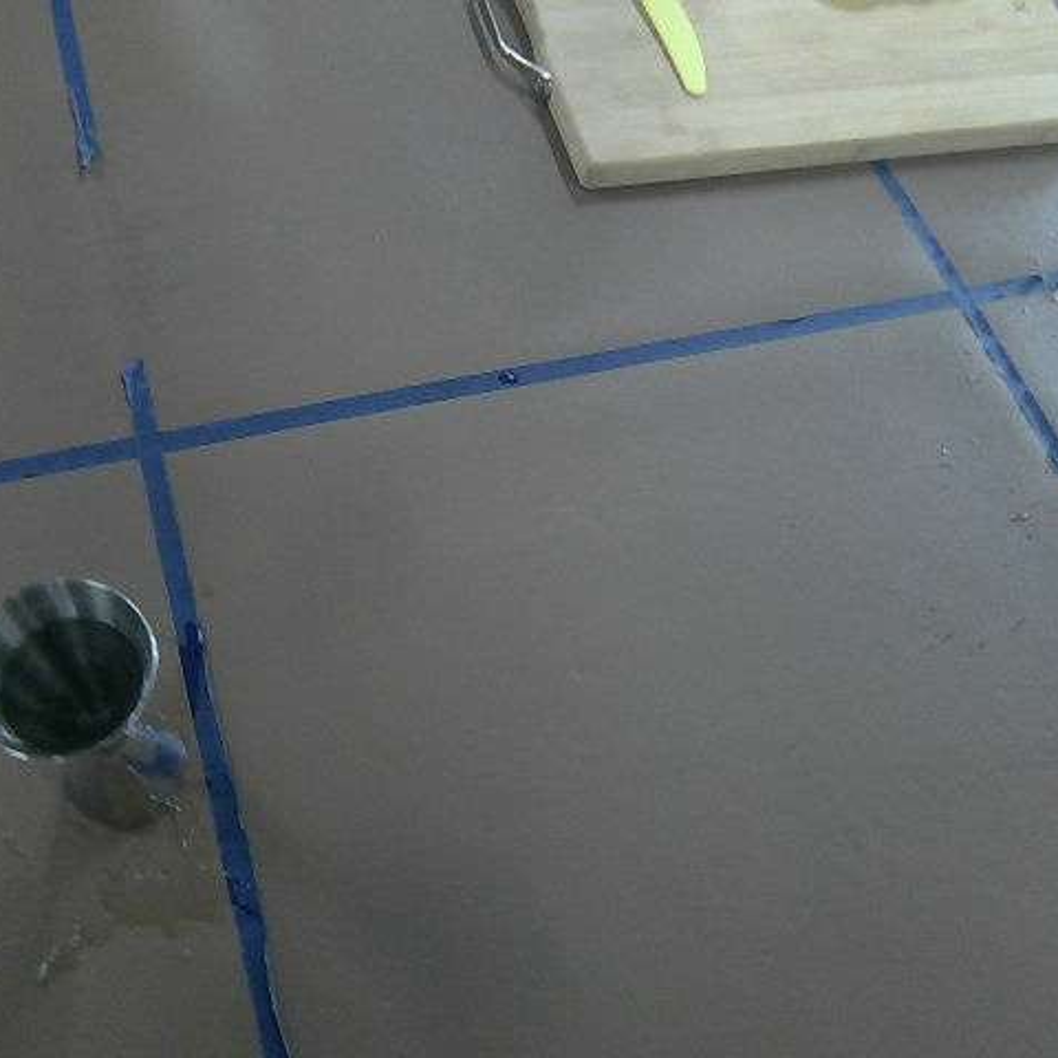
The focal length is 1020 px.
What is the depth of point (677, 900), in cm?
37.0
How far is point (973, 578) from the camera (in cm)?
44.4
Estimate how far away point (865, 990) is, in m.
0.365
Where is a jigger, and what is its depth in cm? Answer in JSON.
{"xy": [58, 662], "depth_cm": 28.5}
